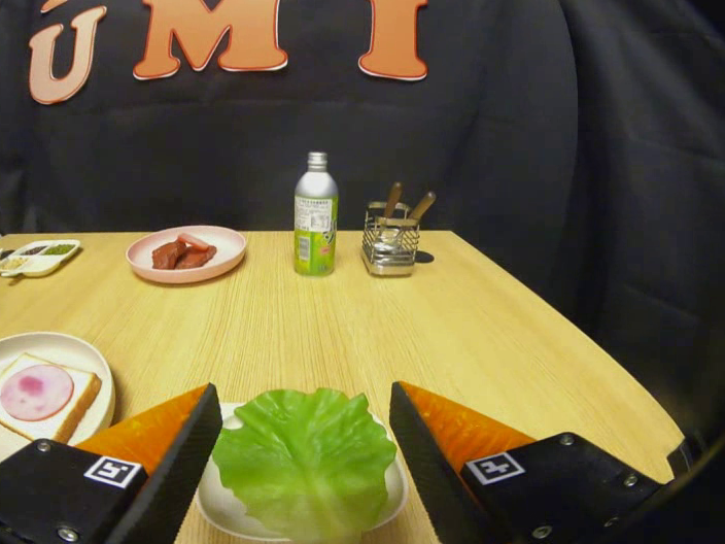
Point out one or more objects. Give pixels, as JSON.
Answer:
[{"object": "bread", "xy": [37, 396]}, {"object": "leafy greens", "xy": [305, 467]}]

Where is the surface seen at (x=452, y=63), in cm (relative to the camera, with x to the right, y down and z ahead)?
(23.2, -53.4, 61.3)

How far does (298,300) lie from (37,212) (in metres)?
0.99

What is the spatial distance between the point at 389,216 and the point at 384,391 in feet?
0.90

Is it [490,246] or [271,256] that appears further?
[490,246]

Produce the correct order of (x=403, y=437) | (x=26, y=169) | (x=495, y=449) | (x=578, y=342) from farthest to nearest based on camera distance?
(x=26, y=169)
(x=578, y=342)
(x=403, y=437)
(x=495, y=449)

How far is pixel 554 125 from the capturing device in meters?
0.65

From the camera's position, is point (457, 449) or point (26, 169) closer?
point (457, 449)

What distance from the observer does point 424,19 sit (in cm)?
54.9

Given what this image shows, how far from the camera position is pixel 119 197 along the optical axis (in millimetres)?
695

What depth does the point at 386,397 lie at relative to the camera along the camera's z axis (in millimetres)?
287

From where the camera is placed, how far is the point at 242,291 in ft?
1.51

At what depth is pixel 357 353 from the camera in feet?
1.15

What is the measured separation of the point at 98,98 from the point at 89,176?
0.25m

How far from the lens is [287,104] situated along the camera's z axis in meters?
0.64

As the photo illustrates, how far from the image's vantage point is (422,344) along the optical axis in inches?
14.64

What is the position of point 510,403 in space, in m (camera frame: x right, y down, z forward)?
(0.146, 0.143, 0.279)

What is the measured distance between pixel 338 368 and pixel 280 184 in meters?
0.56
